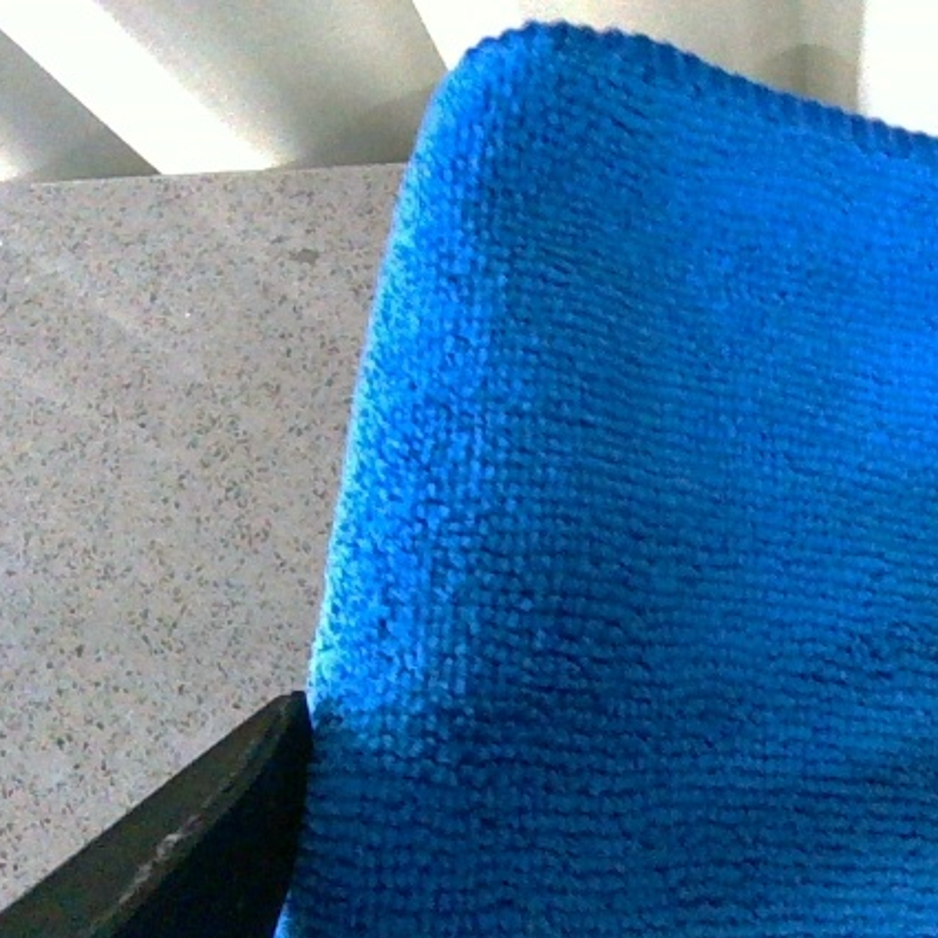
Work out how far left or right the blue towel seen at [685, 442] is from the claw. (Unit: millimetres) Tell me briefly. I'd say 5 millimetres to the right.
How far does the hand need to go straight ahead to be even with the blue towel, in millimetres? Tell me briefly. That'd be 20 millimetres.
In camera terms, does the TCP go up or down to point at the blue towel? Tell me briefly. Up, as the camera sees it.
